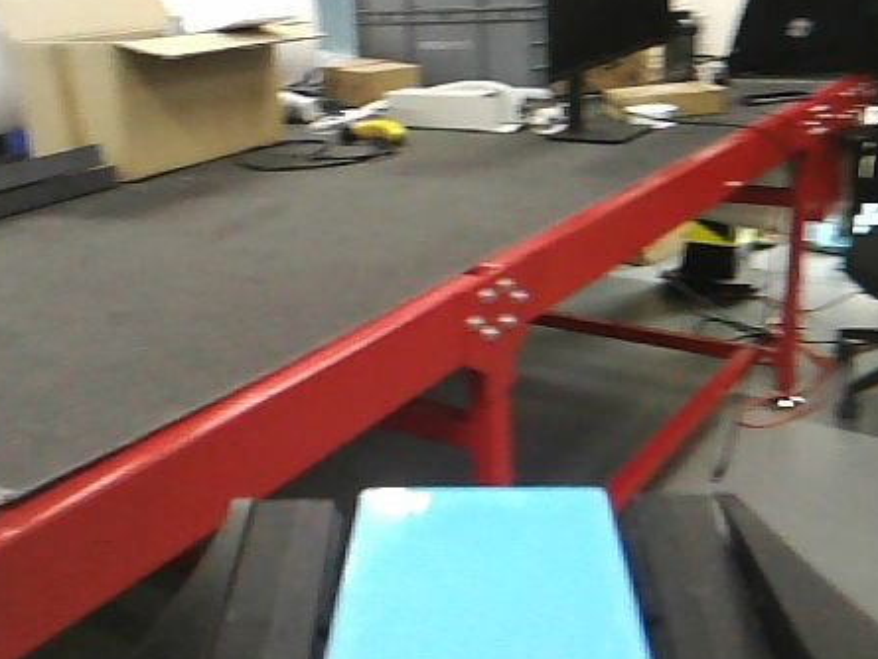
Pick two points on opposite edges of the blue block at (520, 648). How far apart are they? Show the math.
Actual span: about 3.0 cm
Endpoints: (326, 648), (650, 648)
Span in pixels = 650 - 326 = 324 px
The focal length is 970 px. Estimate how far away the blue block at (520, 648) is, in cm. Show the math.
Distance = focal length * actual span / span in pixels = 970 * 3.0 / 324 = 9.0 cm
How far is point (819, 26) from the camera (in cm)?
247.9
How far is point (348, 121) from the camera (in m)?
2.203
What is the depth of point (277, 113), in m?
2.063
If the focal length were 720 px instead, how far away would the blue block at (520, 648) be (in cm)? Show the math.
Distance = focal length * actual span / span in pixels = 720 * 3.0 / 324 = 6.7 cm
